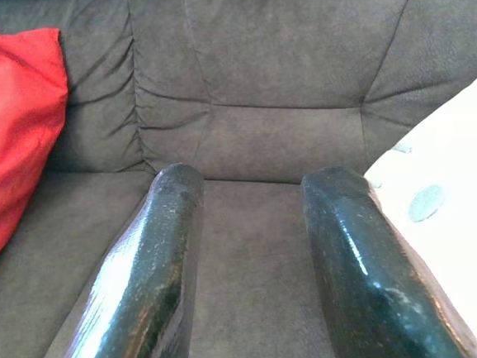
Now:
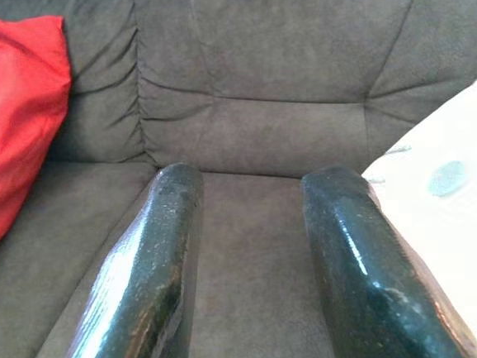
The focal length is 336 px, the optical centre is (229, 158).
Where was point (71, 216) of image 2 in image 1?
[70, 226]
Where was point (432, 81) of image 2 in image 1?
[427, 85]
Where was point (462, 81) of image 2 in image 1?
[457, 84]
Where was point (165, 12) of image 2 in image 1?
[160, 22]
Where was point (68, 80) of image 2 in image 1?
[65, 91]
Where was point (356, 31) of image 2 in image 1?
[351, 36]
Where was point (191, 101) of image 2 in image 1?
[189, 109]
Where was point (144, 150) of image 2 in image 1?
[143, 158]
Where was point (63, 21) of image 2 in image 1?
[60, 32]
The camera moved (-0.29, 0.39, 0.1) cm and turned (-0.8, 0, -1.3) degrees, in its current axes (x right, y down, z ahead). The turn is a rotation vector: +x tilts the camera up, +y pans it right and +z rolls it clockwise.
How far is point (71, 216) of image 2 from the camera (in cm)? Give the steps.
In image 1: (70, 226)
Lens distortion: small
Without the rotation = (70, 226) rotated by (0.8, 0, 1.3) degrees = (69, 218)
Parallax in x = 69 - 71 = -2 px, too small to triangulate
Estimated depth: about 51.7 cm
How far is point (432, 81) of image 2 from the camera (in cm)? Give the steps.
In image 1: (427, 85)
Lens distortion: small
Without the rotation = (427, 85) rotated by (0.8, 0, 1.3) degrees = (429, 85)
Parallax in y = 85 - 81 = 4 px, too small to triangulate
Estimated depth: about 44.5 cm
